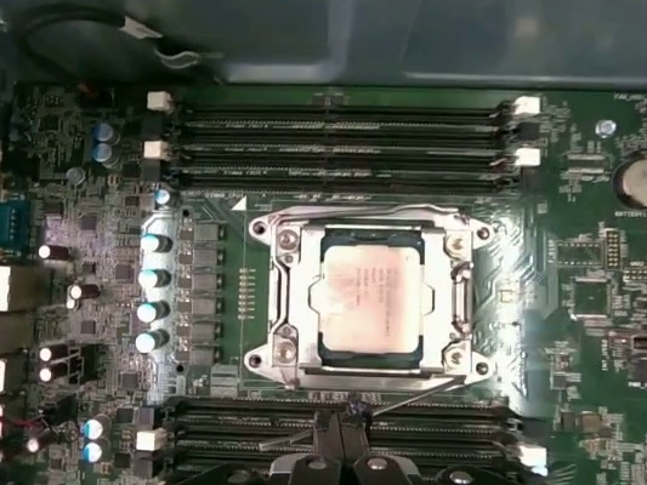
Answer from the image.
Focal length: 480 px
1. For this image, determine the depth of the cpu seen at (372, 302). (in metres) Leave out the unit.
0.197
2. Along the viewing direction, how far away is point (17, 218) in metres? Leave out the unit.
0.203
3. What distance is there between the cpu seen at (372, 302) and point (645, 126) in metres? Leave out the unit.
0.141
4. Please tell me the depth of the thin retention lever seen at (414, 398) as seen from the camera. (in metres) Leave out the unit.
0.200
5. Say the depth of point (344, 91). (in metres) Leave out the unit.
0.210
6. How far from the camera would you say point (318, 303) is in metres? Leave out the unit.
0.198
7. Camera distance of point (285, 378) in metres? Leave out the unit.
0.201
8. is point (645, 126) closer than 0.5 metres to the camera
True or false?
true
